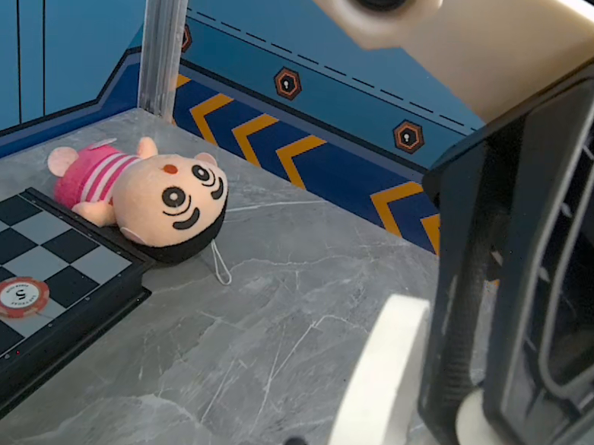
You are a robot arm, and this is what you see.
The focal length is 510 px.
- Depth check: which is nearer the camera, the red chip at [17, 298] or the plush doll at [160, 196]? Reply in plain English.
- Looking at the red chip at [17, 298] and the plush doll at [160, 196], the camera sits closer to the red chip.
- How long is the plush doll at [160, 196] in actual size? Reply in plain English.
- The span of the plush doll at [160, 196] along its longest direction is 18.4cm.
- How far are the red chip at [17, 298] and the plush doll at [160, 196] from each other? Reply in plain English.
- The Euclidean distance from the red chip at [17, 298] to the plush doll at [160, 196] measures 14.1cm.
